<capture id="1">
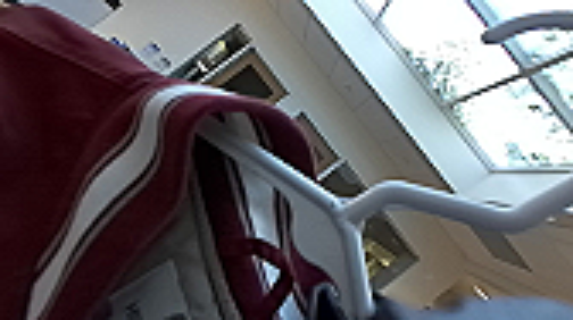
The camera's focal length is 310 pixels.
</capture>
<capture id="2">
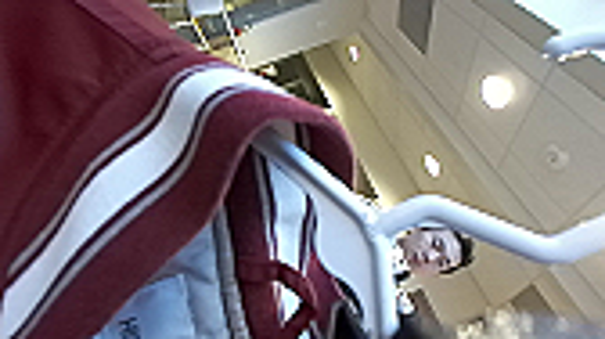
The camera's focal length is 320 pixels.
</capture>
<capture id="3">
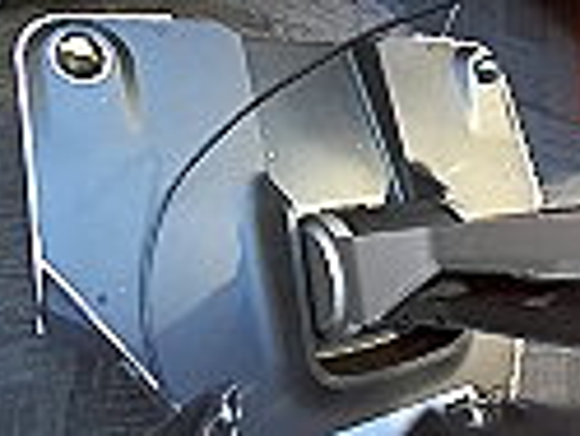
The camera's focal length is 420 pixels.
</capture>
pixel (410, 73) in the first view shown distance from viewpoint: 3.2 meters
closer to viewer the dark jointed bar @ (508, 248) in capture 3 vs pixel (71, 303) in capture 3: the dark jointed bar @ (508, 248) in capture 3
